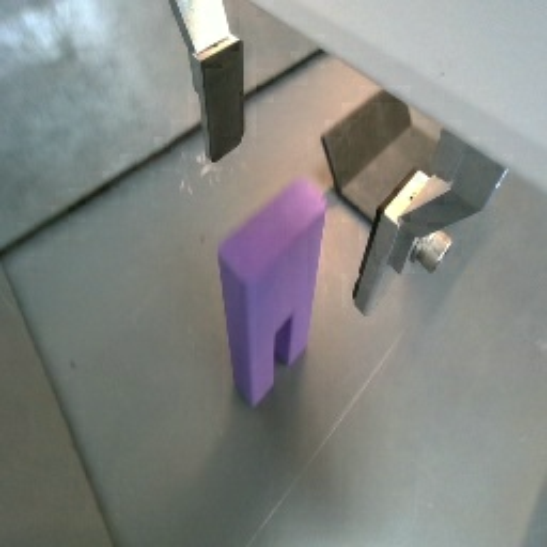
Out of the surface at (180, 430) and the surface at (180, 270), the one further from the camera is the surface at (180, 270).
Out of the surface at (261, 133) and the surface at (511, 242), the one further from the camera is the surface at (261, 133).
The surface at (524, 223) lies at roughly 12 inches from the camera.
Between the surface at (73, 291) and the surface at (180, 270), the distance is 3 inches.
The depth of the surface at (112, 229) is 11 inches.
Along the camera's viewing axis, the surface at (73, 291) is 10 inches out.
